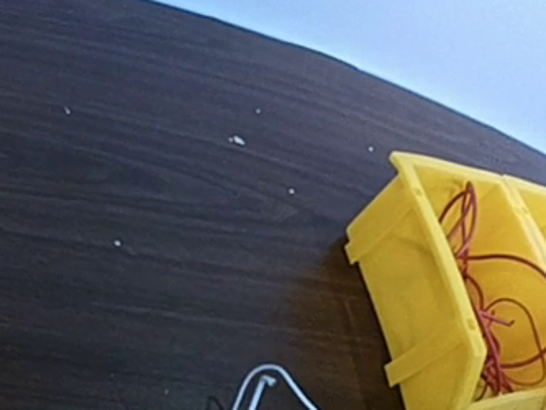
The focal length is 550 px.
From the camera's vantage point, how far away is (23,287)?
25.8 cm

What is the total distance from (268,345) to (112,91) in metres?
0.214

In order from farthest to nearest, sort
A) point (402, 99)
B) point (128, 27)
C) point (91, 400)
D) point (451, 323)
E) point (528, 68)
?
point (528, 68) > point (402, 99) > point (128, 27) > point (451, 323) > point (91, 400)

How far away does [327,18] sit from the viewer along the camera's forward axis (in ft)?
1.880

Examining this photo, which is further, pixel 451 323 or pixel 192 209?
pixel 192 209

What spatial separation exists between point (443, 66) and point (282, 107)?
0.893 ft

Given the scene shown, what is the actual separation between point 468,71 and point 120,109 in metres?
0.451

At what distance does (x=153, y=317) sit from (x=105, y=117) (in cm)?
15.4

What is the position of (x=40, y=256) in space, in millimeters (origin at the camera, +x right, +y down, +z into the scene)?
(-123, 26, 273)

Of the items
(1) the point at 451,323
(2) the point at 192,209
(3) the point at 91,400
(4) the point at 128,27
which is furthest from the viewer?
(4) the point at 128,27

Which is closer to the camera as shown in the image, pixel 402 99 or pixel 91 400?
pixel 91 400

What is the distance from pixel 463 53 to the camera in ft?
2.043

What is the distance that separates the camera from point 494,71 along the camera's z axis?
2.124 feet

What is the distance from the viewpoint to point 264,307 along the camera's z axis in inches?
12.69

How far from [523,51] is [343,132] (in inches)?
12.31

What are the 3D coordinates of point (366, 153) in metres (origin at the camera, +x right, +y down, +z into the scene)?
(0.082, -0.046, 0.481)

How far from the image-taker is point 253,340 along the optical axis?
0.304m

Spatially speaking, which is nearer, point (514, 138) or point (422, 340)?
point (422, 340)

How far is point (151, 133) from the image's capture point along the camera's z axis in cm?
37.4

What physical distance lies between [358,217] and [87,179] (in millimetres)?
184

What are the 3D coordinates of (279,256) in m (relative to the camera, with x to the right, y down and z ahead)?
(0.004, 0.033, 0.354)

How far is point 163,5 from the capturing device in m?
0.496

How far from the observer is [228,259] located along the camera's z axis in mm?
333
